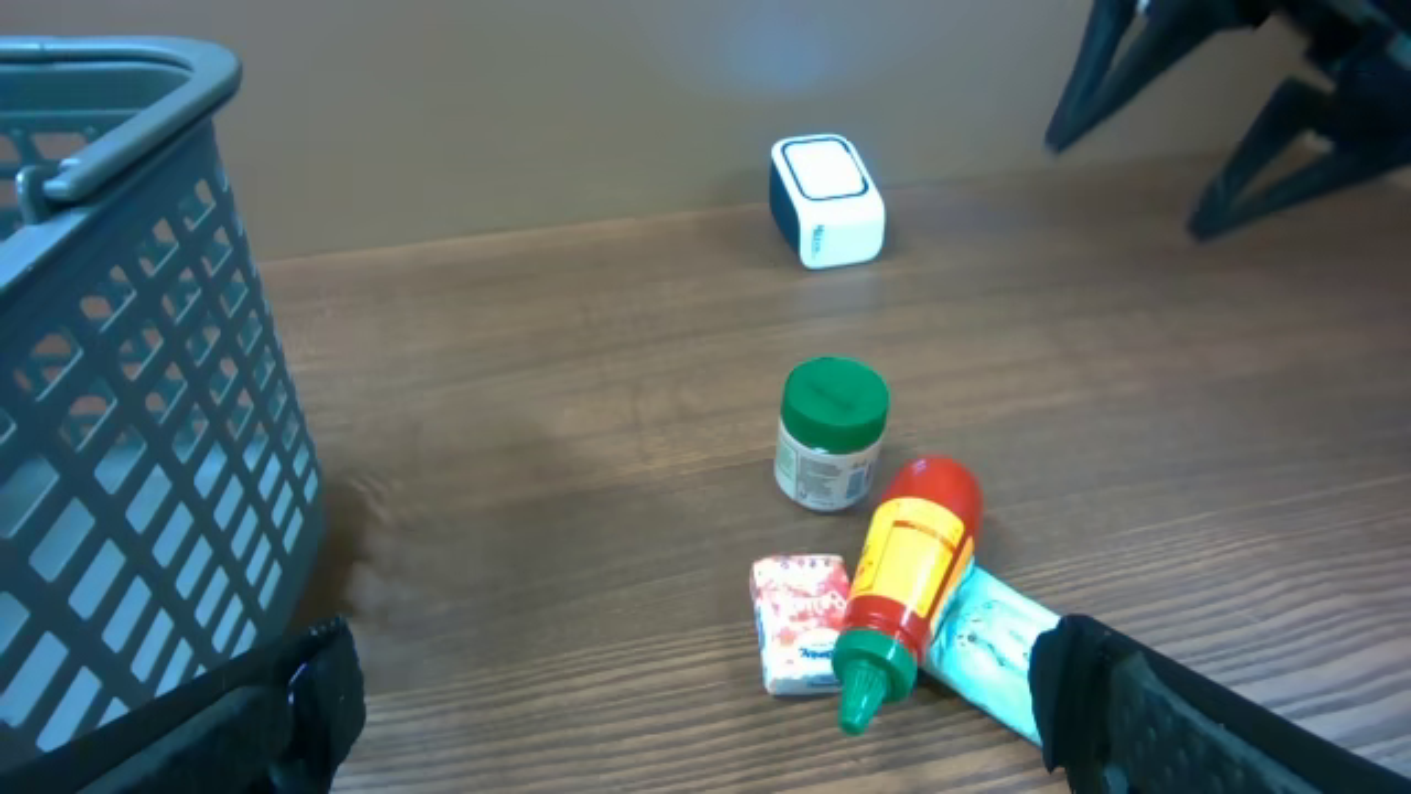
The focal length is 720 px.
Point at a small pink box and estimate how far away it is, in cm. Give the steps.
Position in the image: (796, 583)
Edge pixels: (799, 556), (799, 693)
Apparent size = 693 − 556 = 137 px
Real size ≈ 7.6 cm
Distance from the camera = focal length × real size ÷ apparent size = 720 × 7.6 ÷ 137 = 39.9 cm
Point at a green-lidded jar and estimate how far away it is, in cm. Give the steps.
Position in the image: (834, 404)
Edge pixels: (817, 508), (842, 358)
Apparent size = √((842 − 817)² + (508 − 358)²) = 152 px
Real size ≈ 10.0 cm
Distance from the camera = focal length × real size ÷ apparent size = 720 × 10.0 ÷ 152 = 47.4 cm
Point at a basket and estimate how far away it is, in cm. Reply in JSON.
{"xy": [159, 464], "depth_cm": 27.7}
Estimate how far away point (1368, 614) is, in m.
0.42
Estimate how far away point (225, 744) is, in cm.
7.0
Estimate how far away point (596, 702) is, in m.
0.38
